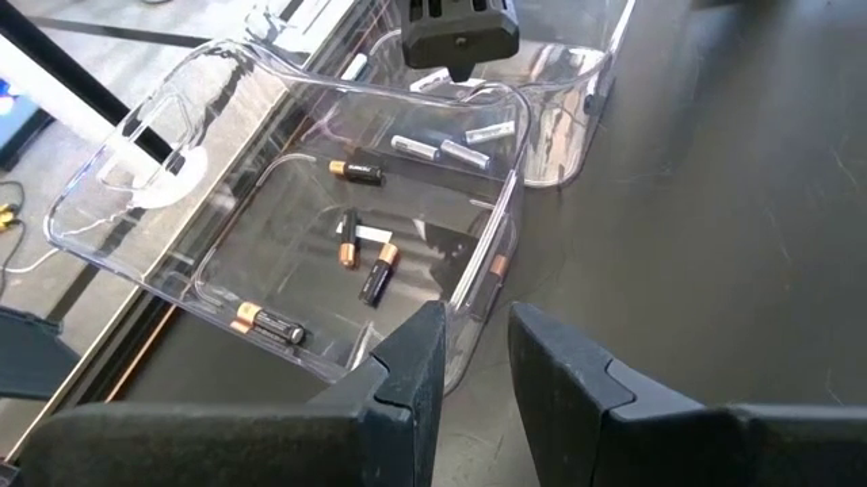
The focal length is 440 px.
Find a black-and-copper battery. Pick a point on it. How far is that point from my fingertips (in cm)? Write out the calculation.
Where the fingertips would meet: pixel (478, 324), depth ≈ 11.0 cm
Black-and-copper battery: pixel (381, 272), depth ≈ 30.3 cm
Forward = object depth − fingertip depth = 30.3 − 11.0 = 19.3 cm
Right of the fingertips ≈ -4.9 cm
Down from the fingertips ≈ -0.2 cm
Straight-line distance = √(forward² + right² + down²) = √(19.3² + (-4.9)² + (-0.2)²) = 19.9 cm
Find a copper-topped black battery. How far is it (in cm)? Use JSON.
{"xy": [359, 173], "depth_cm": 34.7}
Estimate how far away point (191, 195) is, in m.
0.34
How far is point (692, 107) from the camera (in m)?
0.32
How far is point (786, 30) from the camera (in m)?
0.34
